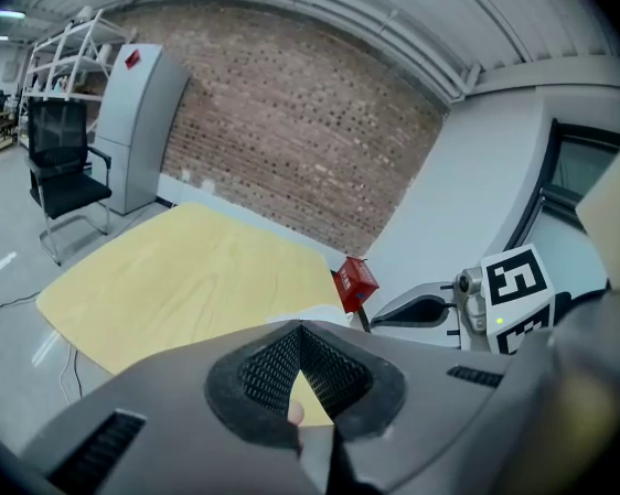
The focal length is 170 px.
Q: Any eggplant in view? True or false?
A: false
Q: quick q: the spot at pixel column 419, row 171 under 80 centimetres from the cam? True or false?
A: false
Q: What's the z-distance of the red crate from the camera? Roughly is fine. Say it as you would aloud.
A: one hundred eighteen centimetres
